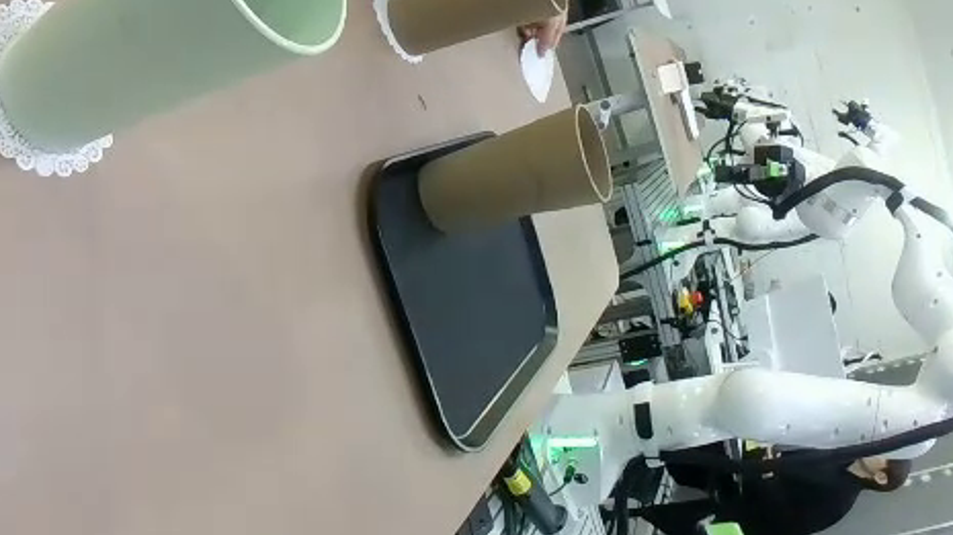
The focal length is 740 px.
- If the image is split into two equal columns numbered 0 and 1 from the right, which holds the coaster near 5,27, column 0 or column 1?
- column 1
- Is it false that the coaster near 5,27 sits left of the photo's centre?
- no
